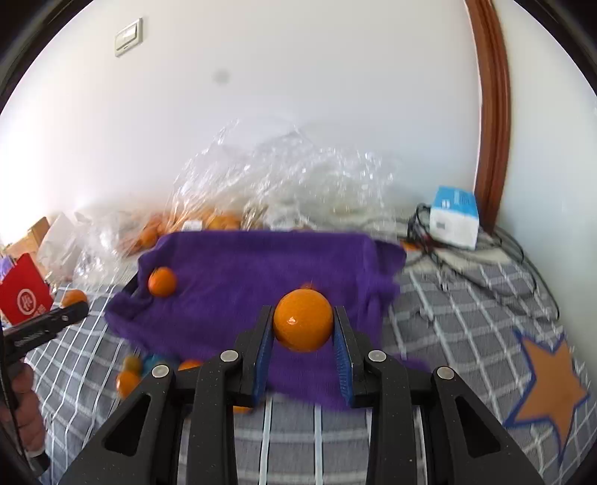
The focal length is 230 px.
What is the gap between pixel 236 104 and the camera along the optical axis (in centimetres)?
36.1

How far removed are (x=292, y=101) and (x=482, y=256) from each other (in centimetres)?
43.2

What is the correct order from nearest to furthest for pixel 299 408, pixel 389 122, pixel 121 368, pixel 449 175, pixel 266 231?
pixel 299 408 < pixel 121 368 < pixel 266 231 < pixel 389 122 < pixel 449 175

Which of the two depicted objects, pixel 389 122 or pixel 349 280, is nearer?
pixel 349 280

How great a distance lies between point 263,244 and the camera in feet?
1.102

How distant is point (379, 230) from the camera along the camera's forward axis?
1.177ft

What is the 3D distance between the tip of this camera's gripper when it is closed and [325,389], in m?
0.074

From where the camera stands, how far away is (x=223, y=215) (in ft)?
1.321

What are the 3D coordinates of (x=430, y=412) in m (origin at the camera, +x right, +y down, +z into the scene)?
(0.041, 0.051, 0.052)

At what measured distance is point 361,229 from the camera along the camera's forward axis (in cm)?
36.7

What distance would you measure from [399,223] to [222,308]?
32.3 cm

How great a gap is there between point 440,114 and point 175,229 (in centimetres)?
58.9

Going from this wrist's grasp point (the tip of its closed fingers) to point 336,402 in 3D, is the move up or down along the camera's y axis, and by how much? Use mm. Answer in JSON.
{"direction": "down", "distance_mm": 81}

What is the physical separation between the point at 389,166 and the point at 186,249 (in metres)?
0.373

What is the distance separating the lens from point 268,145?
39.1 cm

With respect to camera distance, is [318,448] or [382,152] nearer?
[318,448]

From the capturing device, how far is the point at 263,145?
0.392 meters

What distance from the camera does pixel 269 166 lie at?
39.5cm

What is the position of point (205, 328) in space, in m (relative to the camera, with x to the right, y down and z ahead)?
(-0.111, 0.085, 0.235)

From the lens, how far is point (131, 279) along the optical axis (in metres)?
0.268

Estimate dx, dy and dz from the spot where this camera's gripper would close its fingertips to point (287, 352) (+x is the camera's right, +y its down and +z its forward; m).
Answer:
(-0.016, 0.058, 0.077)

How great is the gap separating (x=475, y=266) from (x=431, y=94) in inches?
13.49

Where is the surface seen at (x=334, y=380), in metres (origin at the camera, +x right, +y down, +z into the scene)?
(0.024, 0.094, 0.151)

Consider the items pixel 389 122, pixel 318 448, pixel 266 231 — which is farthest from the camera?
pixel 389 122

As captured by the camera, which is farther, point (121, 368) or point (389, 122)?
point (389, 122)

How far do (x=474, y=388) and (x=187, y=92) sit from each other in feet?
2.072

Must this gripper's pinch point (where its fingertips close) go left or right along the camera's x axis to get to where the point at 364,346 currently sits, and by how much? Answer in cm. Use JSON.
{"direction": "right", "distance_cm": 2.3}
